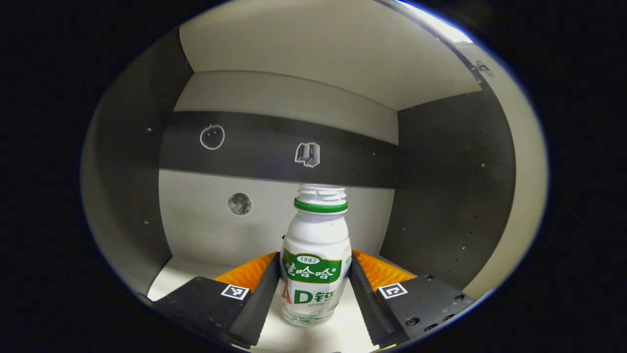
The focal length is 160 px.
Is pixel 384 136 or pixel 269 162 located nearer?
pixel 269 162

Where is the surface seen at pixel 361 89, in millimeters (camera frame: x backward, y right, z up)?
(-290, 111, 230)

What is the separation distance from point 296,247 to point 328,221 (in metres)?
0.031

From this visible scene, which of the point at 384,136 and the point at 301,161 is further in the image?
the point at 384,136

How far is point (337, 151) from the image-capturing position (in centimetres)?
29.4

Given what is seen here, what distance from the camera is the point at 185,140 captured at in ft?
0.660

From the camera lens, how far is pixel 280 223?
273 mm

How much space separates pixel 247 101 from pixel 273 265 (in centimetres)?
28.4

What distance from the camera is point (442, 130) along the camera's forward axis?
22.5 centimetres

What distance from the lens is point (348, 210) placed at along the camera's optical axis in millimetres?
313

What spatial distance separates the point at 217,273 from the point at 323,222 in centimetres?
28.6

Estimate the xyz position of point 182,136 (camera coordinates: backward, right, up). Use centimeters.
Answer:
(-19.7, -23.1, 8.7)

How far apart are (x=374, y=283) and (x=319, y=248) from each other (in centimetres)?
5.0

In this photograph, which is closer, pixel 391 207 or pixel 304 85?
pixel 304 85

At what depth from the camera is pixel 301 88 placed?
0.865 ft

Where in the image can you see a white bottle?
(315, 255)

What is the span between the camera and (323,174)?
288 mm

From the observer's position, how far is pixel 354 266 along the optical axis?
0.354ft

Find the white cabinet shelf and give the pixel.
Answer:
(180,274)
